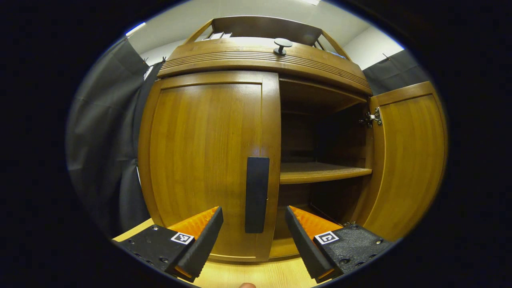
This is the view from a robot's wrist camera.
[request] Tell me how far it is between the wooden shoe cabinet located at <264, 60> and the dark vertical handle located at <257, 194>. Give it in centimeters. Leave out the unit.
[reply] 27.2
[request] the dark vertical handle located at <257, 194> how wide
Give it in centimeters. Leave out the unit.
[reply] 3.1
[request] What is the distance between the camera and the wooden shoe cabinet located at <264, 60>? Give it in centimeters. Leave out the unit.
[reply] 20.1
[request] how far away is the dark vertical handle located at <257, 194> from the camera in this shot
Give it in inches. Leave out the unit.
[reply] 6.7
